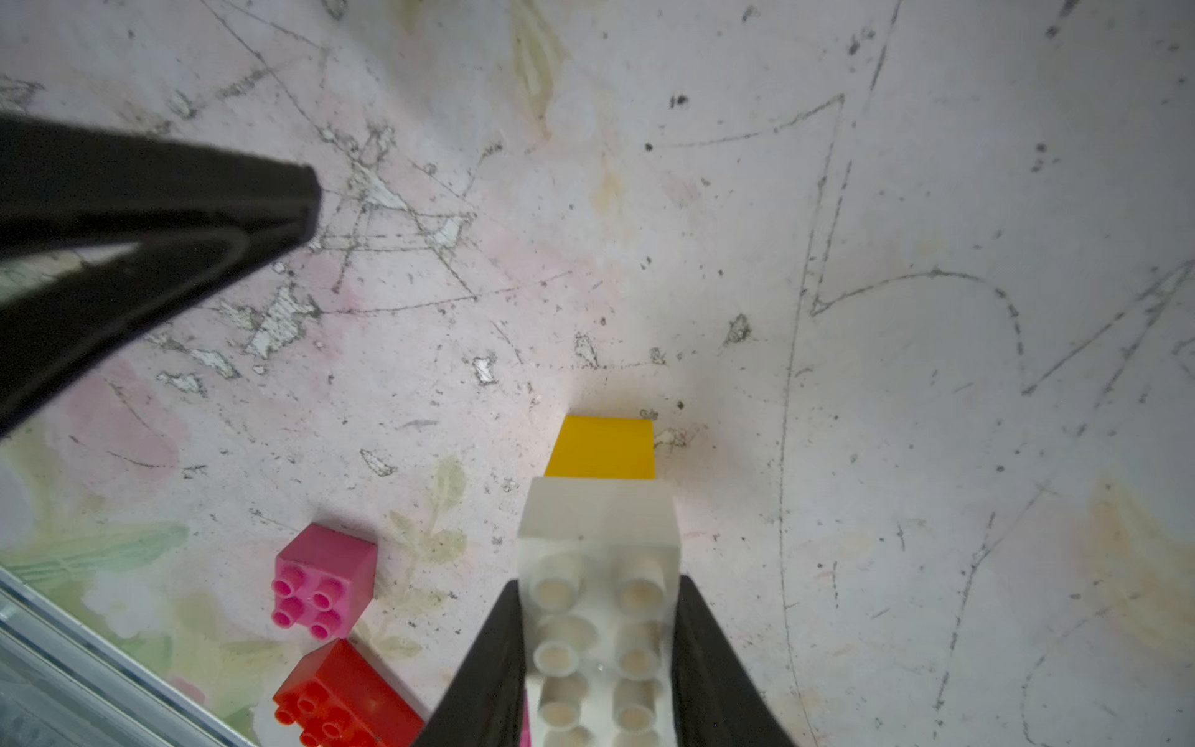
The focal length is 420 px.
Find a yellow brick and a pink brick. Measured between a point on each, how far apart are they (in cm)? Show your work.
Yellow brick: pixel (604, 447), depth ~ 13.2 cm
Pink brick: pixel (325, 566), depth ~ 16.7 cm
Gap across the image ~ 12.2 cm
Depth gap = 16.7 - 13.2 = 3.5 cm
Distance = sqrt(gap across the image**2 + depth gap**2) = sqrt(12.2**2 + 3.5**2) = 12.7 cm
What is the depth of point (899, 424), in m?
0.141
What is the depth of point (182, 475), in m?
0.183
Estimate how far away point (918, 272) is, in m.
0.126
